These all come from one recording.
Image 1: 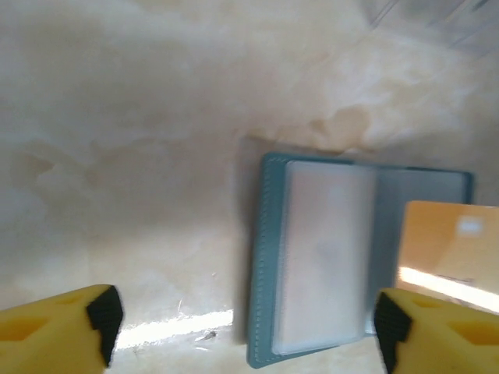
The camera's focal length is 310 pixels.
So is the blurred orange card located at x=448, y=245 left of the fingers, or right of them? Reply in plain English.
I'd say right.
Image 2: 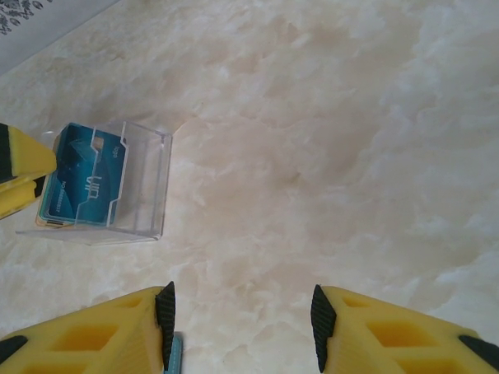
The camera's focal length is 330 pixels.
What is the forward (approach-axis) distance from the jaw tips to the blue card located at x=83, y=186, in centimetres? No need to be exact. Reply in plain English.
Looks like 18 centimetres.
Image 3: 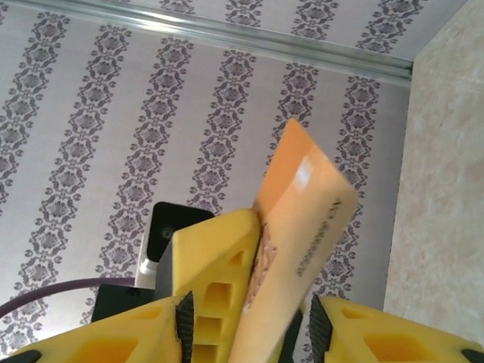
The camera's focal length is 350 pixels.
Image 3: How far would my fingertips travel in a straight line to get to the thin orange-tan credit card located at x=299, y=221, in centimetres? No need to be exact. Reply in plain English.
The thin orange-tan credit card located at x=299, y=221 is 3 centimetres away.
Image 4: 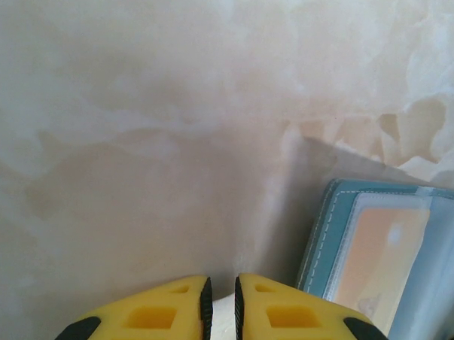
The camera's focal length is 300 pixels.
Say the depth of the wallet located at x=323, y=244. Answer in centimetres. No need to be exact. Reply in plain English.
Around 9 centimetres.
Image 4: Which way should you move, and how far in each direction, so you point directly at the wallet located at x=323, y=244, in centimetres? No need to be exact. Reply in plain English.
Just 3 centimetres to the right and 1 centimetre up.
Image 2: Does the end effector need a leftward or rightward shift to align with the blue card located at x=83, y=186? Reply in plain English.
Confirmed: left.
